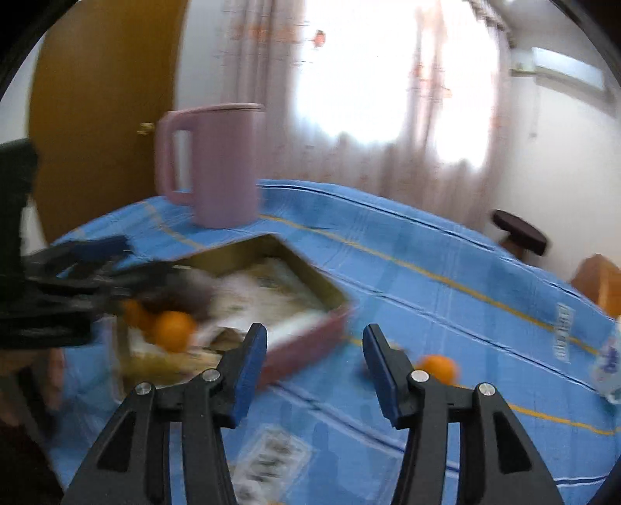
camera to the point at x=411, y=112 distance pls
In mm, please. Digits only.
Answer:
1028
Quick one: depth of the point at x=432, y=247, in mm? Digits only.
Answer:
322
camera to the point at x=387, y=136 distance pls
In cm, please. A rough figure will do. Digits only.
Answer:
114
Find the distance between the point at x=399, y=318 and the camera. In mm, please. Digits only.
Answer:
244
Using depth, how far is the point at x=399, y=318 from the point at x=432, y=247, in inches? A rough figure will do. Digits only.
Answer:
6
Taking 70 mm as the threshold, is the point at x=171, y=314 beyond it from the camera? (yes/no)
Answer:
yes
